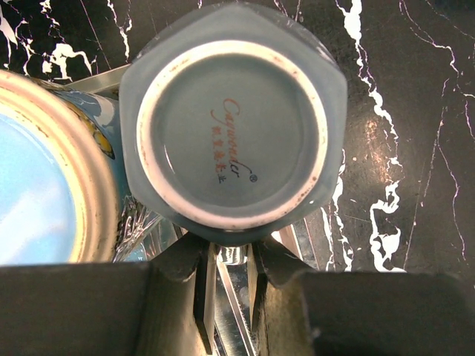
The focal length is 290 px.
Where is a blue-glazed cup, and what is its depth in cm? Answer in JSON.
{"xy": [44, 193], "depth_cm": 8.3}
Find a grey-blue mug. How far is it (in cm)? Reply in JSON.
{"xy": [234, 122], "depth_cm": 7.2}
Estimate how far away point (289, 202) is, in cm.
7.5
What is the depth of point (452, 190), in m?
0.204
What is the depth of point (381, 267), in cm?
21.1
